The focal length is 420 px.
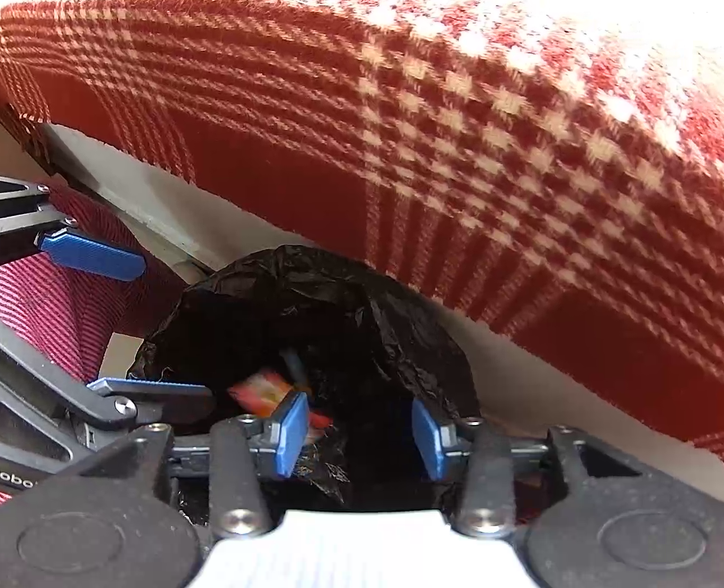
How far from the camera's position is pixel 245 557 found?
0.155 feet

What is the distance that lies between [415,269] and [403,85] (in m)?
0.103

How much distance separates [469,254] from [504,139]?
0.064 metres

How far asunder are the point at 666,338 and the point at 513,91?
102 millimetres

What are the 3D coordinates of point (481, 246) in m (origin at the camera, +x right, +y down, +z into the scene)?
(0.044, -0.018, 0.151)

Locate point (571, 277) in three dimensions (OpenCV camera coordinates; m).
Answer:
(0.073, -0.006, 0.132)

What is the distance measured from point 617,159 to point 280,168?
0.458 feet

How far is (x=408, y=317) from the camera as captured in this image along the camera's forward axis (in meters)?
0.325

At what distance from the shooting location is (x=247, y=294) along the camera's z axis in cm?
37.7

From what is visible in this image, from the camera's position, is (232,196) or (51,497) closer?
(51,497)

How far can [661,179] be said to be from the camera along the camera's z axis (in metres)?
0.081

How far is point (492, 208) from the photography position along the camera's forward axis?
0.131 metres

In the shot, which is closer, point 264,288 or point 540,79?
point 540,79

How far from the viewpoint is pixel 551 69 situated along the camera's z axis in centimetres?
8.3

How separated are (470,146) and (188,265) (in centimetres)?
67.7

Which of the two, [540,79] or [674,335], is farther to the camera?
[674,335]

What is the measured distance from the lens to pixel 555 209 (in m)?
0.112

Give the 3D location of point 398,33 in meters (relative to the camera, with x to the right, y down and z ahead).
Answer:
(0.010, -0.070, 0.096)

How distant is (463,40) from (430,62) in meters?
0.011

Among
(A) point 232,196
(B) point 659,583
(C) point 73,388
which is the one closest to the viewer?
(B) point 659,583

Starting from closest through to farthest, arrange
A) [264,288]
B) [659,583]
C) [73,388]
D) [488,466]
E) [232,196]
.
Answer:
[659,583] < [488,466] < [73,388] < [232,196] < [264,288]

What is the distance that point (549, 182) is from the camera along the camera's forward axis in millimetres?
104

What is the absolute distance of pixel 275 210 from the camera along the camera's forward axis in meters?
0.220
